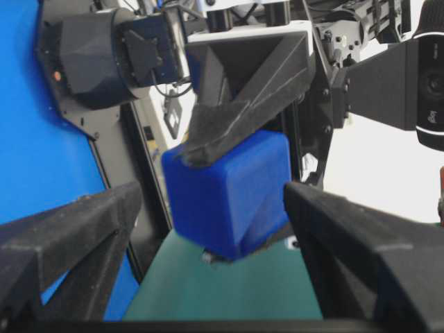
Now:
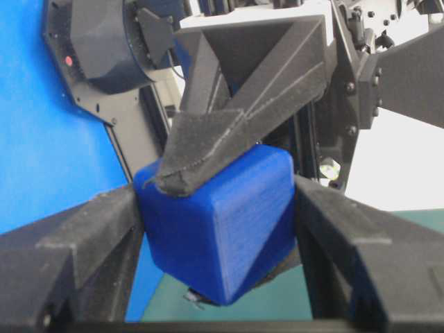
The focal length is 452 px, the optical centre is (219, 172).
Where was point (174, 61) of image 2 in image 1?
[157, 80]
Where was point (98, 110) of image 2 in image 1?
[83, 124]
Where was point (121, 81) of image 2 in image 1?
[105, 97]
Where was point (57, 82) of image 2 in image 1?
[45, 95]
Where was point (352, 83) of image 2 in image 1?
[327, 89]
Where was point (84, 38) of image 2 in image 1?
[72, 55]
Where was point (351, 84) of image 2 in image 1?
[326, 90]
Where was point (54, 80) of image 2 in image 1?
[42, 93]
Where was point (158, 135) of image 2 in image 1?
[136, 152]
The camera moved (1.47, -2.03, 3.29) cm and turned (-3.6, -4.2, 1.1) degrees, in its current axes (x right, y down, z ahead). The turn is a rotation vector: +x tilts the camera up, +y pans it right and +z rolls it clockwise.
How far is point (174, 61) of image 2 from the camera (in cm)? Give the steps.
In image 1: (157, 80)
Lens distortion: small
Corrected for the turn = (157, 80) rotated by (3.6, 4.2, -1.1) degrees = (188, 52)
Disparity in x = 188 − 174 = 14 px
Pixels from centre = 188 − 219 = -31 px
Depth = (focal length × move right − pixels from centre × move ahead) / disparity = (452 × 1.47 − (-31) × 3.29) / 14 = (664.44 − (-101.99)) / 14 = 766.43 / 14 = 54.7 cm
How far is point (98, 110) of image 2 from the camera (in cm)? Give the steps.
In image 1: (83, 124)
Lens distortion: small
Corrected for the turn = (83, 124) rotated by (3.6, 4.2, -1.1) degrees = (116, 99)
Disparity in x = 116 − 98 = 18 px
Pixels from centre = 116 − 219 = -103 px
Depth = (focal length × move right − pixels from centre × move ahead) / disparity = (452 × 1.47 − (-103) × 3.29) / 18 = (664.44 − (-338.87)) / 18 = 1003.31 / 18 = 55.7 cm
